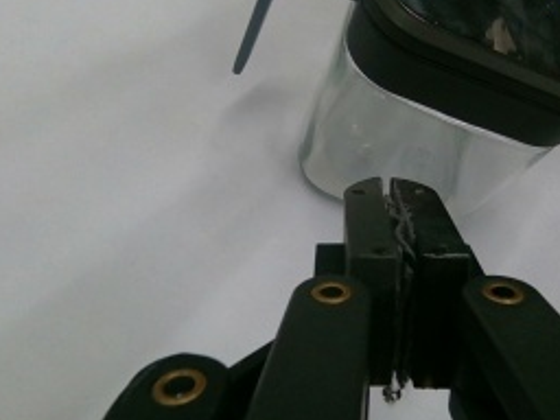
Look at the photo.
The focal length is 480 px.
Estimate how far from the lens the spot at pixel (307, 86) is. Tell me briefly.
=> About 207 mm.
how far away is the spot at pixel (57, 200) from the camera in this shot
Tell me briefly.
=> I'd estimate 166 mm.
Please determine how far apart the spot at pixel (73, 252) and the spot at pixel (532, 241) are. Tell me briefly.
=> About 176 mm apart.
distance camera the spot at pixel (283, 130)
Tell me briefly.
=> The spot at pixel (283, 130) sits about 194 mm away.
